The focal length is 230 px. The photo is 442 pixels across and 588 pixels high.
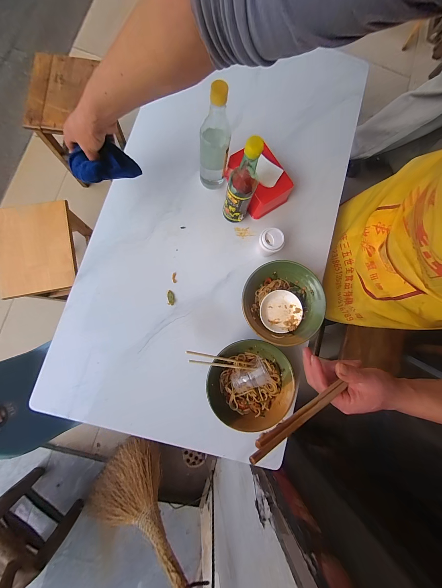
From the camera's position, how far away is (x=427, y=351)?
106.7 centimetres

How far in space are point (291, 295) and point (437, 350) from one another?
0.991 metres

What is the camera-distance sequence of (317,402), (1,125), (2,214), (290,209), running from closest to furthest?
(317,402) < (290,209) < (2,214) < (1,125)

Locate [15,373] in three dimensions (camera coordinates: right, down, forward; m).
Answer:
(-0.653, 0.252, 0.741)

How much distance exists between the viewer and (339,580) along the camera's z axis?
408mm

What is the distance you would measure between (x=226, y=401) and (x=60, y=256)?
734mm

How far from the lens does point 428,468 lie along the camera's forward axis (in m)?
0.962

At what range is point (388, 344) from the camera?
0.889 metres

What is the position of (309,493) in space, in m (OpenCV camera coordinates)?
(0.248, 0.559, 0.653)

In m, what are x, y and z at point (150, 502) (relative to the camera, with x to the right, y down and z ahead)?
(-0.253, 0.743, 0.830)

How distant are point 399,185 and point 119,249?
26.91 inches

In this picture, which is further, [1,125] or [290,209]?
[1,125]

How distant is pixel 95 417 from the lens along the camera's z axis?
0.524m

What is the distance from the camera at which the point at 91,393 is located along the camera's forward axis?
1.742 feet

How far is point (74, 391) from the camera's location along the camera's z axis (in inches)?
20.84

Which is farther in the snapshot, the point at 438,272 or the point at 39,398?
the point at 39,398

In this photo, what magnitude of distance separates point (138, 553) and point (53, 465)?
0.541 metres

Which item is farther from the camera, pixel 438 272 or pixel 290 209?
pixel 290 209

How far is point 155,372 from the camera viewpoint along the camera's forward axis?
0.563 m

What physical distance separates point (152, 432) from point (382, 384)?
478mm

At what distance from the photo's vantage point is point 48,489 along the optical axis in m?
1.022

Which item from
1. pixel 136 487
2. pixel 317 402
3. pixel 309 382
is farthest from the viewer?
pixel 136 487

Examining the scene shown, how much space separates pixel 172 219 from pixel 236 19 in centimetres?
41.9
